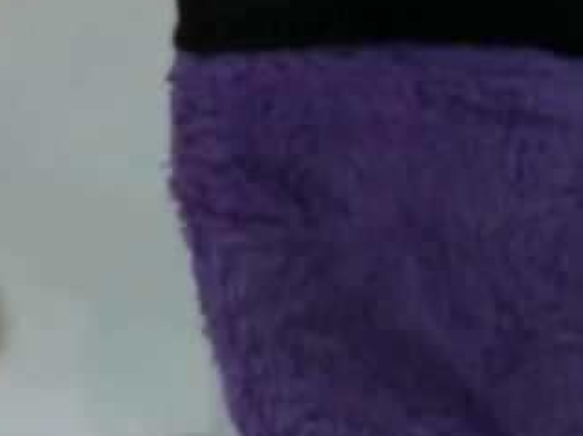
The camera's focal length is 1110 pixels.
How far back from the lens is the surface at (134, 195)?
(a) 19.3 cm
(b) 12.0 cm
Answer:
a
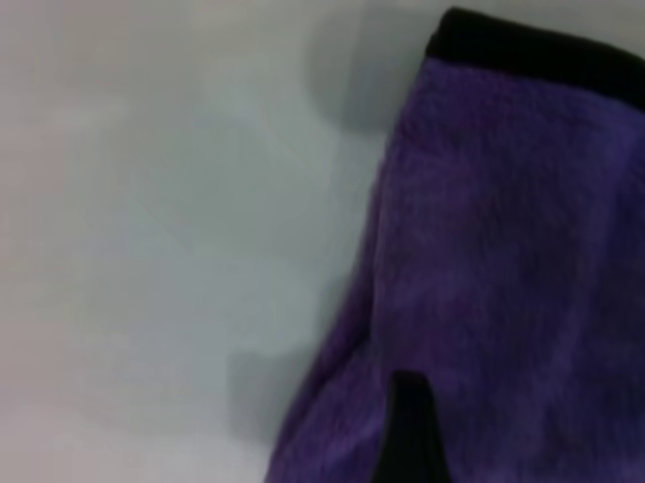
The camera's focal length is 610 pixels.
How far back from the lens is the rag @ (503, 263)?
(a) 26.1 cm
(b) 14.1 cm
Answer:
b
